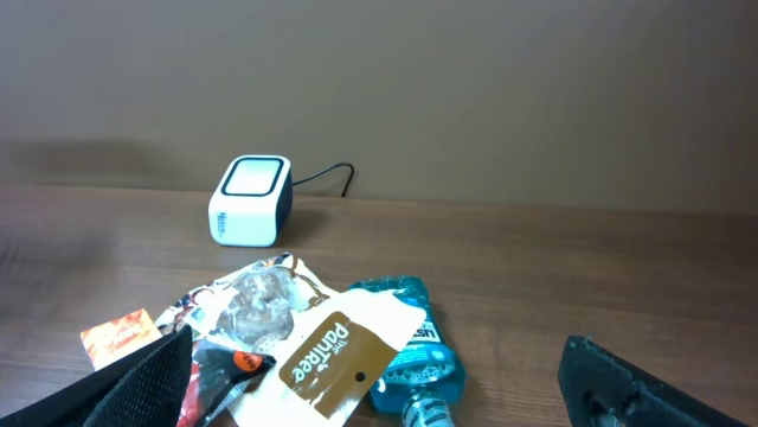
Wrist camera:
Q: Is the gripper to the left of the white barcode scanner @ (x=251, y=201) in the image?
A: No
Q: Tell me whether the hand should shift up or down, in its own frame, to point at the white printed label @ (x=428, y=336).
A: For pointing at the white printed label @ (x=428, y=336), the required vertical shift in the gripper frame is down.
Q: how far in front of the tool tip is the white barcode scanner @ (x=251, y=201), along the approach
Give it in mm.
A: It's 373 mm.
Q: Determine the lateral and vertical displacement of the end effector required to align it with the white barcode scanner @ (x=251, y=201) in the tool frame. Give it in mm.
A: Move 159 mm to the left and 117 mm down.
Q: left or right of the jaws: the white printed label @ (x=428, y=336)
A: Right!
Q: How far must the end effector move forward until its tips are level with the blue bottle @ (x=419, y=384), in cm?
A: Something like 12.3 cm.
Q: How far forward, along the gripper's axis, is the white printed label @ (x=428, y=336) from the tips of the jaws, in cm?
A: Around 16.5 cm to go.
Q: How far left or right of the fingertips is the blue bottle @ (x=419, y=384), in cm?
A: Looks like 3.0 cm to the right.
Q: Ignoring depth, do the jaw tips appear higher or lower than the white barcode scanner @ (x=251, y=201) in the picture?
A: The jaw tips are lower in the picture.
